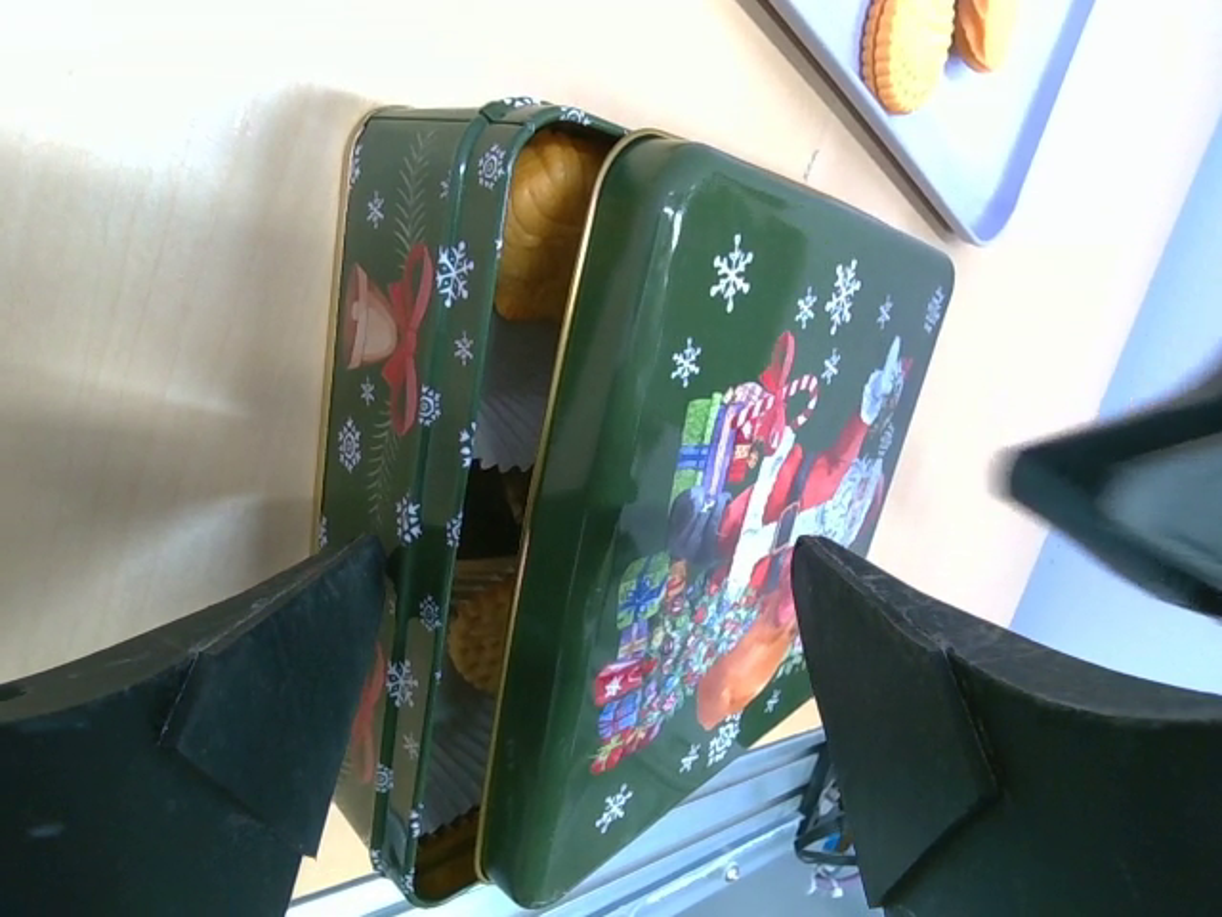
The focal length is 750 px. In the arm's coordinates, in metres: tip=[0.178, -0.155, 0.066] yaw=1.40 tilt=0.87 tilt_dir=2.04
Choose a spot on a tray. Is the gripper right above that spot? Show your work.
Tray: pixel (969, 144)
Where the gripper would land: (586, 550)
Offset right in the picture ≈ 0.287 m
Offset up in the picture ≈ 0.072 m
Picture right, in the arm's axes = (cos(yaw), sin(yaw)) = (cos(1.40), sin(1.40)) = (0.170, 0.985)
Picture up, in the arm's axes = (-sin(yaw), cos(yaw)) = (-0.985, 0.170)
Move = offset right × picture right + offset up × picture up = 0.287 × (0.170, 0.985) + 0.072 × (-0.985, 0.170) = (-0.022, 0.295) m
Target = tip + move = (0.178, -0.155) + (-0.022, 0.295) = (0.156, 0.140) m
Length of the move = √((-0.022)² + 0.295²) = 0.296 m
Lined up (within 0.02 m)? 0.296 ≥ 0.02, so no
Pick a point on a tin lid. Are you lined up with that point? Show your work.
Tin lid: pixel (753, 325)
Where the gripper would land: (586, 550)
Offset right in the picture ≈ 0.037 m
Offset up in the picture ≈ 0.041 m
Picture right, in the arm's axes = (cos(yaw), sin(yaw)) = (cos(1.40), sin(1.40)) = (0.170, 0.985)
Picture up, in the arm's axes = (-sin(yaw), cos(yaw)) = (-0.985, 0.170)
Move = offset right × picture right + offset up × picture up = 0.037 × (0.170, 0.985) + 0.041 × (-0.985, 0.170) = (-0.034, 0.043) m
Target = tip + move = (0.178, -0.155) + (-0.034, 0.043) = (0.144, -0.112) m
Length of the move = √((-0.034)² + 0.043²) = 0.055 m
Lined up (within 0.02 m)? 0.055 ≥ 0.02, so no
